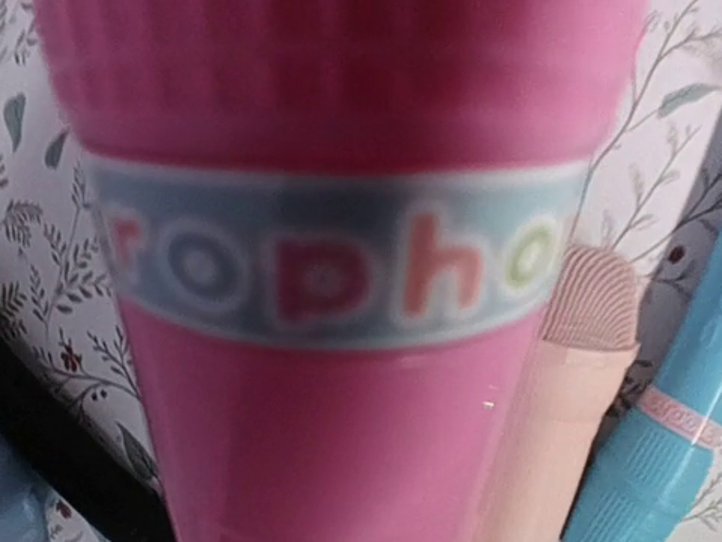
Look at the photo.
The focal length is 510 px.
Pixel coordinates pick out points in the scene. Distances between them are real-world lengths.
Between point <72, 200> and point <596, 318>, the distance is 22.9 centimeters.
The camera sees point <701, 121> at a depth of 17.4 centimeters.
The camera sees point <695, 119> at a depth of 17.4 centimeters.
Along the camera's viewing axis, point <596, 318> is 14.6 centimeters out.
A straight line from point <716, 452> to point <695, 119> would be 14.2 centimeters long.
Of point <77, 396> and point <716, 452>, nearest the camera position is point <716, 452>.
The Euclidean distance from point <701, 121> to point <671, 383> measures 10.6 centimeters.
